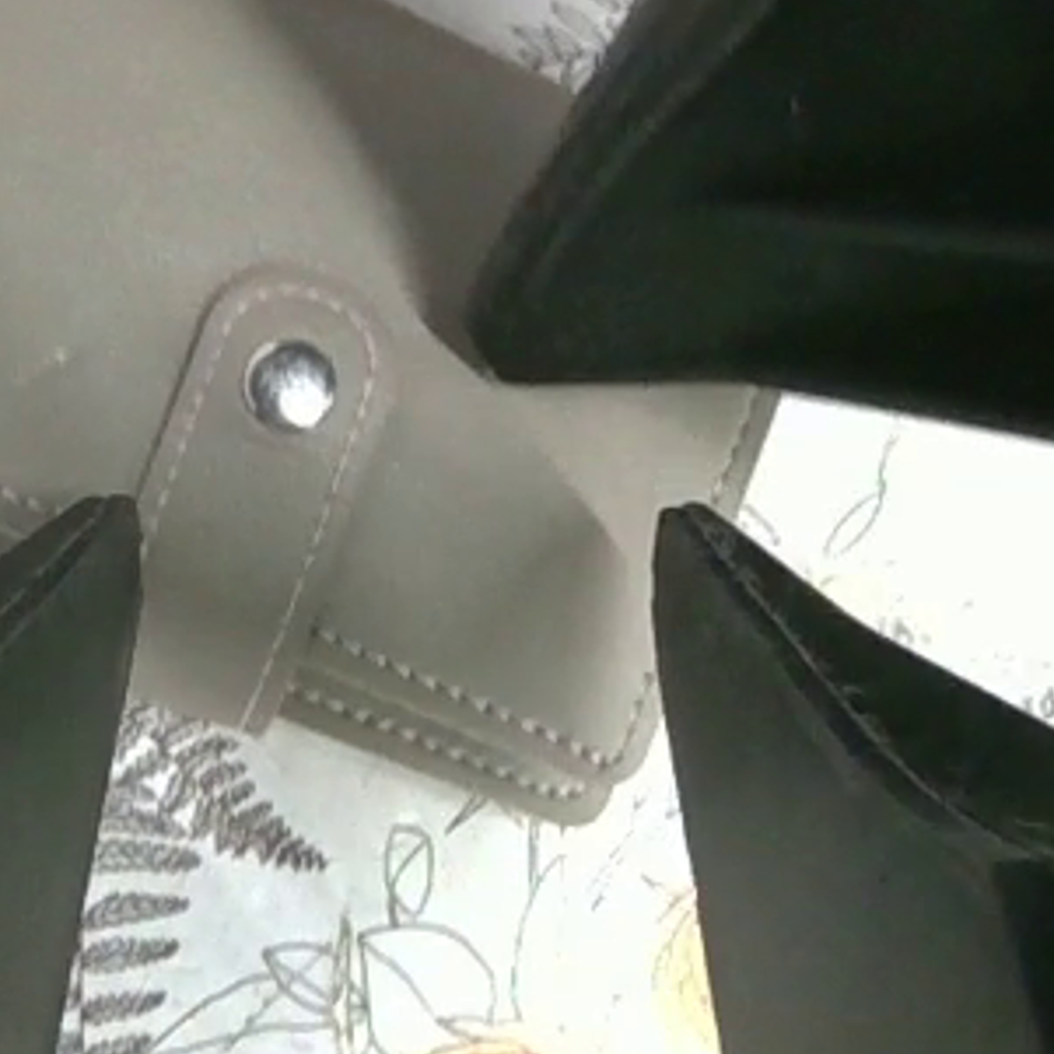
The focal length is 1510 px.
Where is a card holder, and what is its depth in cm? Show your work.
Position in the image: (180, 173)
Edges: (137, 667), (445, 34)
Size in the image = √((445 - 137)² + (667 - 34)²) = 704 px
Actual size ≈ 7.7 cm
Distance from the camera = focal length × actual size / size in the image = 1510 × 7.7 / 704 = 16.5 cm
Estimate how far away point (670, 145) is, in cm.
12.6
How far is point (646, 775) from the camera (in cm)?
18.1
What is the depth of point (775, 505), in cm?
18.9
